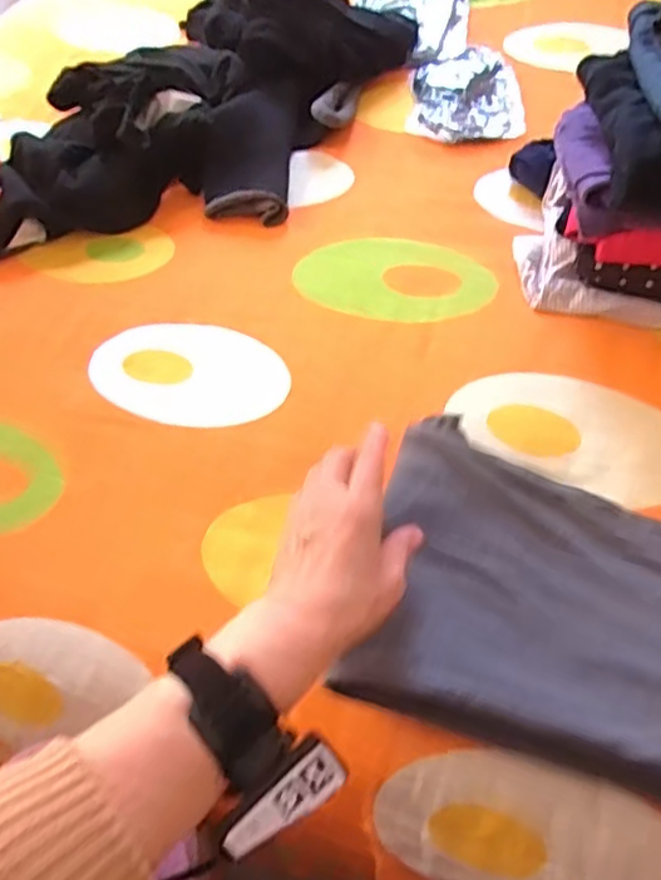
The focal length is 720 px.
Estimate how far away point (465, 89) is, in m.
0.836
